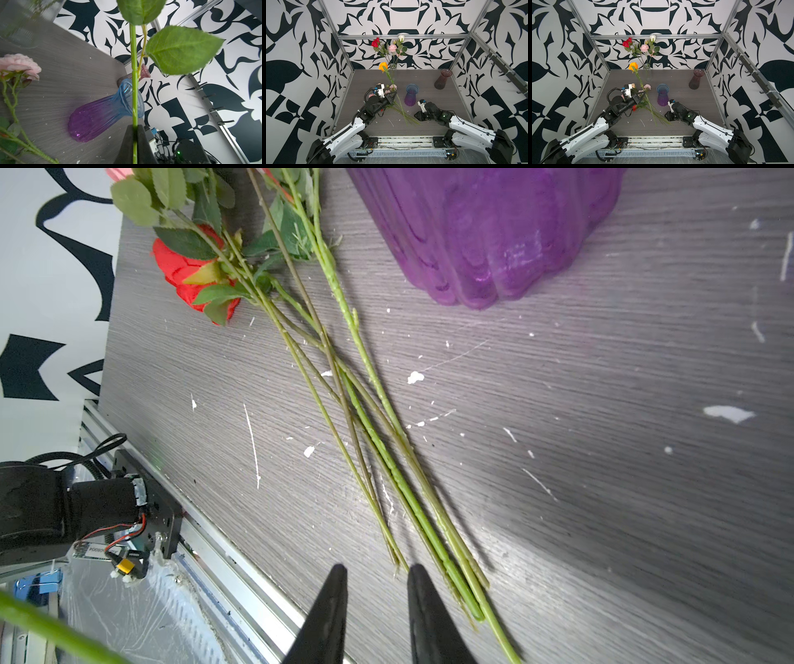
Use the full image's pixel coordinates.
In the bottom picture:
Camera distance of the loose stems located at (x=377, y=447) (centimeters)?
18.9 cm or so.
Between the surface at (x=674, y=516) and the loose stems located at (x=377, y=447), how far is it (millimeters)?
~146 mm
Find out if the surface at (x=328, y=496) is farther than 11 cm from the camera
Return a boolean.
true
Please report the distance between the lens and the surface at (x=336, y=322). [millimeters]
Approximately 218 mm.
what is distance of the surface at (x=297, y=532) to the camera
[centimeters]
The camera is 23.2 cm from the surface at (x=297, y=532).
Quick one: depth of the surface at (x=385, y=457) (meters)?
Approximately 0.186 m.
